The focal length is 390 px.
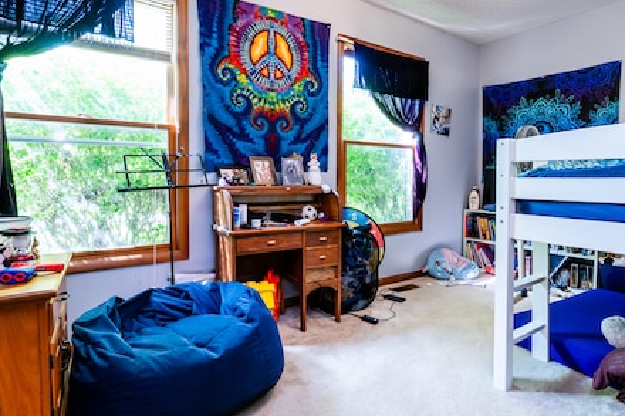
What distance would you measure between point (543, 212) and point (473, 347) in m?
1.02

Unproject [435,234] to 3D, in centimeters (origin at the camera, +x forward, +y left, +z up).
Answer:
(397, -132, -28)

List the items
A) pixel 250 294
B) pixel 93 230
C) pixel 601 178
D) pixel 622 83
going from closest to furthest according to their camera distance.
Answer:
pixel 601 178
pixel 250 294
pixel 93 230
pixel 622 83

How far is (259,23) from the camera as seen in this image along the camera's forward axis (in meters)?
2.77

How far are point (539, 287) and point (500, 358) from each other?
1.72 ft

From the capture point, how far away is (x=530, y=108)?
11.9ft

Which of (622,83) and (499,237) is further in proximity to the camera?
(622,83)

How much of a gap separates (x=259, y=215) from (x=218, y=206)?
318 millimetres

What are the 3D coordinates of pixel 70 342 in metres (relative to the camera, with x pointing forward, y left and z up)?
(2.03, 1.14, -0.64)

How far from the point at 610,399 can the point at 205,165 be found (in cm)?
257

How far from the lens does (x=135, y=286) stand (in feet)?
8.33

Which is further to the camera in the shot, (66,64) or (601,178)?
(66,64)

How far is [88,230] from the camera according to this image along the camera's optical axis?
244 cm

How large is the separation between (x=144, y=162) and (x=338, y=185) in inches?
59.2

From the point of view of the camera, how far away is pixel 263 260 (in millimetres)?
2947

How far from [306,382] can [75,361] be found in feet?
3.18

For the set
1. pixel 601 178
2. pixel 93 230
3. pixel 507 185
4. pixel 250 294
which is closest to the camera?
pixel 601 178

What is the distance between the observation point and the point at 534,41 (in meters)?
3.59

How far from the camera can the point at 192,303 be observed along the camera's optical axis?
7.07ft

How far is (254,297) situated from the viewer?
2046 millimetres

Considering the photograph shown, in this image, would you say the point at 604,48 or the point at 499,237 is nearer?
the point at 499,237

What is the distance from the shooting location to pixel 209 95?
2.63 m

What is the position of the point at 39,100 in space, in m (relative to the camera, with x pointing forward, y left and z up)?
(2.26, 1.48, 0.60)
